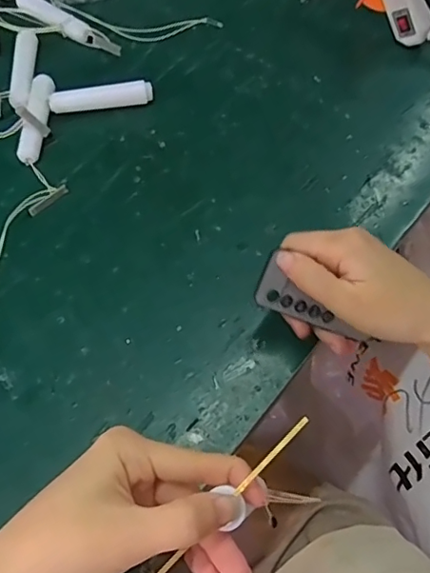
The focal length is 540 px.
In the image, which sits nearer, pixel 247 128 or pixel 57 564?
pixel 57 564

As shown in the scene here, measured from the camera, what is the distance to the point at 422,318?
1.027ft

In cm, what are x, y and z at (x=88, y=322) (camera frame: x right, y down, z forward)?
(-9.2, 2.6, 39.5)

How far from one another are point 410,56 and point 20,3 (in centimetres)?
39.4

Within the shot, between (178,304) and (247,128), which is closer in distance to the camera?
(178,304)

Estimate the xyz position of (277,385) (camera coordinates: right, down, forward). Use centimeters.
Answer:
(4.2, 6.8, 36.8)

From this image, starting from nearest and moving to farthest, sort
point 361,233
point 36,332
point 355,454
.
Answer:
point 361,233 → point 36,332 → point 355,454

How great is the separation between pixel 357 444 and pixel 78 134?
59.0 centimetres

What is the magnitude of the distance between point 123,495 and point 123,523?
18 millimetres

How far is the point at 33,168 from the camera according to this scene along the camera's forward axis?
0.459 m

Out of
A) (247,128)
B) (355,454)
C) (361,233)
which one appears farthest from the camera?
(355,454)

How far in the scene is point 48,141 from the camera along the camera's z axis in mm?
473

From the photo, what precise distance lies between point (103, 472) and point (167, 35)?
443 mm

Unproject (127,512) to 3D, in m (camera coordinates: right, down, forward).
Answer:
(-0.038, 0.097, 0.232)

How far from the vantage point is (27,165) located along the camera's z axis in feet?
1.511

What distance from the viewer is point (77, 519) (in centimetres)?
23.2

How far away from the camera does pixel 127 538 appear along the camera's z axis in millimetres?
228

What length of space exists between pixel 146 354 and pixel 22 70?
0.303 meters

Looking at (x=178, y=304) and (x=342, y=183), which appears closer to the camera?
(x=178, y=304)

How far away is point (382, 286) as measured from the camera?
1.038 ft

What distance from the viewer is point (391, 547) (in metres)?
0.517

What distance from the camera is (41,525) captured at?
23.1 centimetres

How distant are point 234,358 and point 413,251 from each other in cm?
36.0
